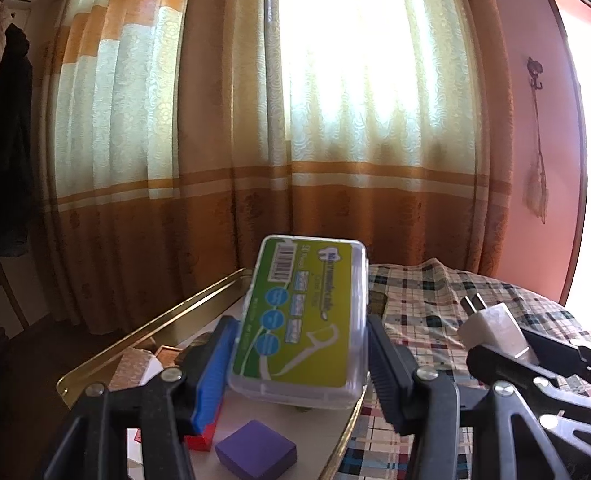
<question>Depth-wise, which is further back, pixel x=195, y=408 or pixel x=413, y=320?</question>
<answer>pixel x=413, y=320</answer>
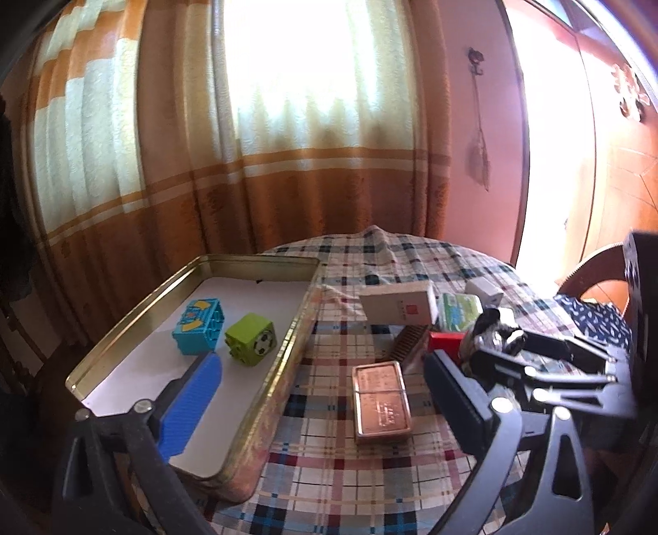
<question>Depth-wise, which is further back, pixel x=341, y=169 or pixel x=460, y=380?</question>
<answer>pixel x=341, y=169</answer>
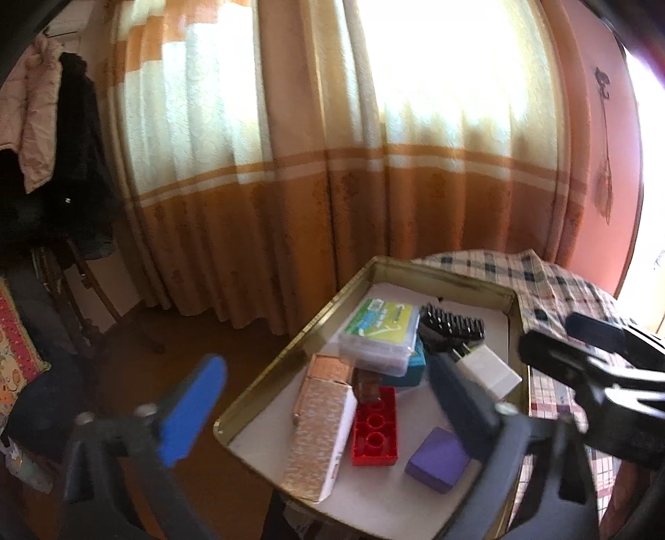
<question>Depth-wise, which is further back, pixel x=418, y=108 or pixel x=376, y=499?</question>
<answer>pixel x=418, y=108</answer>
